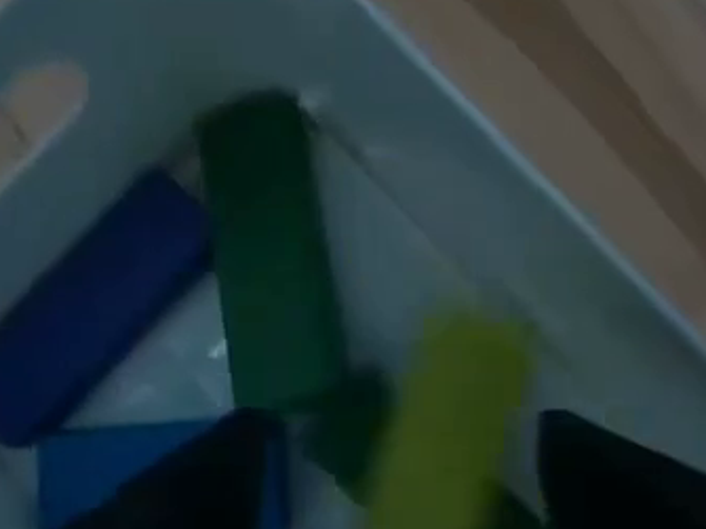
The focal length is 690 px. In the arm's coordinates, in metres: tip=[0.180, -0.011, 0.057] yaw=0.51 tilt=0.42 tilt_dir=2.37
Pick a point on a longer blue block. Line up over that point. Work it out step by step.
Longer blue block: at (70, 331)
Going straight down, the gripper lands at: (415, 399)
Gap right in the picture ≈ -0.085 m
Gap up in the picture ≈ 0.016 m
Picture right, in the arm's axes = (cos(yaw), sin(yaw)) = (cos(0.51), sin(0.51)) = (0.873, 0.488)
Picture up, in the arm's axes = (-sin(yaw), cos(yaw)) = (-0.488, 0.873)
Move = gap right × picture right + gap up × picture up = -0.085 × (0.873, 0.488) + 0.016 × (-0.488, 0.873) = (-0.082, -0.028) m
Goal = tip + move = (0.180, -0.011) + (-0.082, -0.028) = (0.098, -0.039) m
Distance to move = √((-0.082)² + (-0.028)²) = 0.087 m
Lined up before moving (within 0.02 m)? 0.087 ≥ 0.02, so no
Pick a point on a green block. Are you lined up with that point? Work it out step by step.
Green block: at (272, 262)
Going straight down, the gripper lands at: (415, 399)
Gap right in the picture ≈ -0.032 m
Gap up in the picture ≈ 0.033 m
Picture right, in the arm's axes = (cos(yaw), sin(yaw)) = (cos(0.51), sin(0.51)) = (0.873, 0.488)
Picture up, in the arm's axes = (-sin(yaw), cos(yaw)) = (-0.488, 0.873)
Move = gap right × picture right + gap up × picture up = -0.032 × (0.873, 0.488) + 0.033 × (-0.488, 0.873) = (-0.044, 0.013) m
Goal = tip + move = (0.180, -0.011) + (-0.044, 0.013) = (0.136, 0.002) m
Distance to move = √((-0.044)² + 0.013²) = 0.046 m
Lined up (within 0.02 m)? 0.046 ≥ 0.02, so no
